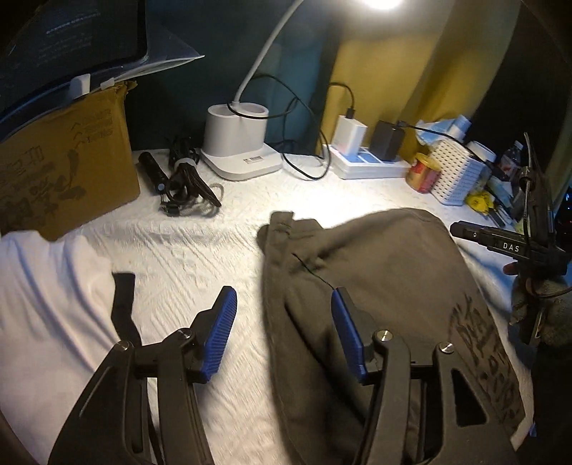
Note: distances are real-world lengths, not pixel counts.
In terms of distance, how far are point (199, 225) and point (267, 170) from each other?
13.3cm

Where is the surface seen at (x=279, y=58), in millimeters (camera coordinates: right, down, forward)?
(-7, -236, 222)

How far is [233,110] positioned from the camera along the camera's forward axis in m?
0.242

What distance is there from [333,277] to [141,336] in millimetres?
156

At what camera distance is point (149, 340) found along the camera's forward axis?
12.0 cm

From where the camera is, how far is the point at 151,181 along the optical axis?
0.745ft

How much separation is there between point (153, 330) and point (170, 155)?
23.4cm

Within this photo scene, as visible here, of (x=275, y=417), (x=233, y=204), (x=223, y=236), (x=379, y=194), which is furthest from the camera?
(x=379, y=194)

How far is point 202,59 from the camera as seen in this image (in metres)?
0.191

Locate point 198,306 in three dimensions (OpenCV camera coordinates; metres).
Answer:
(-0.063, 0.052, 0.148)

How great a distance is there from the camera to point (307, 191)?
0.278m

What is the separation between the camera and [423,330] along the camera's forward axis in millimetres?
146

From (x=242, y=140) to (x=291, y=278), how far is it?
201mm

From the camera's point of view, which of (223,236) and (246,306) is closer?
(246,306)

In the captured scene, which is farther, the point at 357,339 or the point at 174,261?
the point at 174,261

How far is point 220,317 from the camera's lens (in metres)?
0.093

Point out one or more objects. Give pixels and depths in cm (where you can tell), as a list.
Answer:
- torch [152, 171]: 22.1 cm
- cardboard box [64, 167]
- white garment [47, 304]
- white textured cover [200, 250]: 18.0 cm
- dark olive garment [375, 268]: 18.3 cm

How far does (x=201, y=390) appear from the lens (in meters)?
0.108
